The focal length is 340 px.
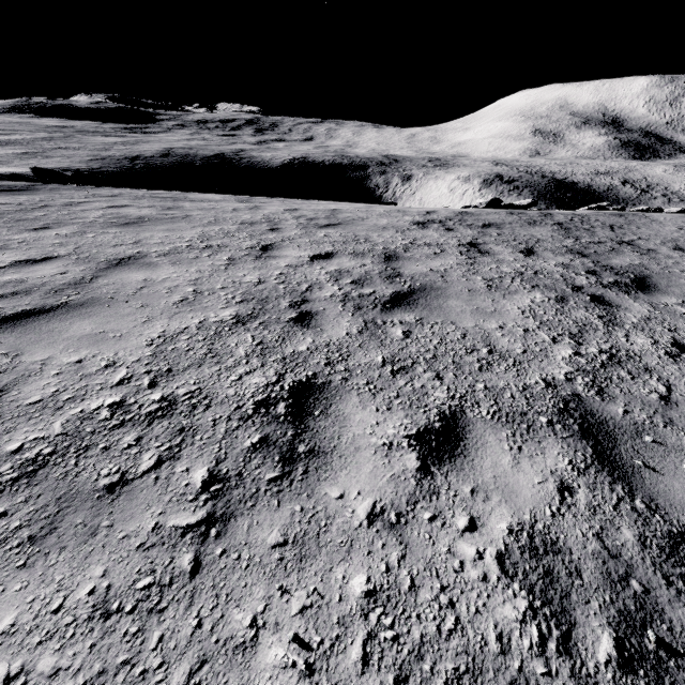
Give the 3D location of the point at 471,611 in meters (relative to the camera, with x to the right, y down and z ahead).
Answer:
(0.56, 1.18, 1.50)

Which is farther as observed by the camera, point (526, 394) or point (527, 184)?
point (527, 184)

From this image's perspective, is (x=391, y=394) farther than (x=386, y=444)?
Yes

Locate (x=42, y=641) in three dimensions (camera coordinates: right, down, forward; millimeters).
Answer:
(-1164, 1160, 1328)

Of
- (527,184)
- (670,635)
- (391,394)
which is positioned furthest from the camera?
(527,184)

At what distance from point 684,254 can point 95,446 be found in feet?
34.9

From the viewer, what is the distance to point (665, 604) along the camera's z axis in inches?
61.7

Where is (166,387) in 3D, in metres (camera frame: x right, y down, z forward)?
(-1.36, 0.35, 2.64)

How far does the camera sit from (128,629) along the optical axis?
1374mm

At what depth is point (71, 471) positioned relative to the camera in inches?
77.6

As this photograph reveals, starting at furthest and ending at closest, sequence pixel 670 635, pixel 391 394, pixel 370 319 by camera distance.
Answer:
pixel 370 319 > pixel 391 394 > pixel 670 635

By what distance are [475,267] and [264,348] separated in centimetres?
409

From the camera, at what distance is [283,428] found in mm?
2352

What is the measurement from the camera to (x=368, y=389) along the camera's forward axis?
277cm

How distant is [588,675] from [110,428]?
9.04ft

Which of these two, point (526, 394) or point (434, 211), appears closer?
point (526, 394)

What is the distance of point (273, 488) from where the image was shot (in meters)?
1.95

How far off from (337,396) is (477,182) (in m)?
86.3

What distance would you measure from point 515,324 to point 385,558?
3.14 m

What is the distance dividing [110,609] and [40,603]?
11.8 inches

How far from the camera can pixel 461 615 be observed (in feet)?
4.86

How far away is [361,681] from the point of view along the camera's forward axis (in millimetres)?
1285

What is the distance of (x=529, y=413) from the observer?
8.64 feet
